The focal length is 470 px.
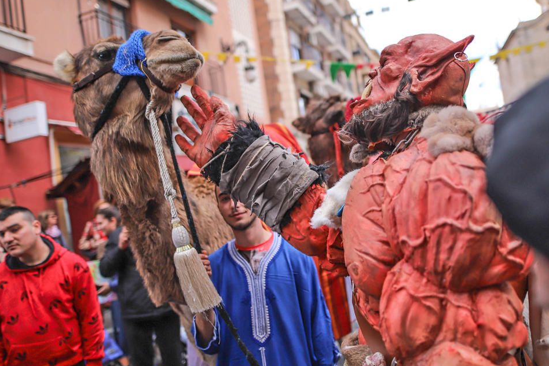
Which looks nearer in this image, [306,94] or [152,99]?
[152,99]

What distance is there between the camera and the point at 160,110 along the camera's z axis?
2.35 meters

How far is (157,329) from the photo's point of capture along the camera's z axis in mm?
4050

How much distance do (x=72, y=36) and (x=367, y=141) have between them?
9381 millimetres

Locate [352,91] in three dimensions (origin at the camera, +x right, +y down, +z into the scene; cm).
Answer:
(573, -666, 3395)

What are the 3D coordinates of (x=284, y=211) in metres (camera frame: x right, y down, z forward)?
(0.03, 0.10, 1.61)

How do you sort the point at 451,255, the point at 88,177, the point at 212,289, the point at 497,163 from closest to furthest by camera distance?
the point at 497,163, the point at 451,255, the point at 212,289, the point at 88,177

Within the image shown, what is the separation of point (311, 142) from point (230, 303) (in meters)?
2.68

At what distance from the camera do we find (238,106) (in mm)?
15488

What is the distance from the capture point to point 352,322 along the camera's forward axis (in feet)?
13.6

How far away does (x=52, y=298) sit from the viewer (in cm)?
315

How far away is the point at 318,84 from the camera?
2410 centimetres

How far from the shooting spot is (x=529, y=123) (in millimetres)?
750

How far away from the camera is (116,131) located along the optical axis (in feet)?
7.95

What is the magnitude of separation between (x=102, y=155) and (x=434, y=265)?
1890 millimetres

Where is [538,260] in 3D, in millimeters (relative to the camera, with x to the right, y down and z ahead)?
(478, 140, 836)

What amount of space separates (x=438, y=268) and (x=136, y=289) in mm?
3650

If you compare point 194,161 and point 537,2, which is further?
point 537,2

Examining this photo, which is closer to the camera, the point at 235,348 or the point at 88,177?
the point at 235,348

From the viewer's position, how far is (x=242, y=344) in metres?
2.09

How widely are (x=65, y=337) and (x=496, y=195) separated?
3.12 metres

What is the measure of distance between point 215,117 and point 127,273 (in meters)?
3.15

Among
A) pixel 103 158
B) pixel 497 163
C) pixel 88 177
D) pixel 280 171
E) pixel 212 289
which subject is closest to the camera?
pixel 497 163
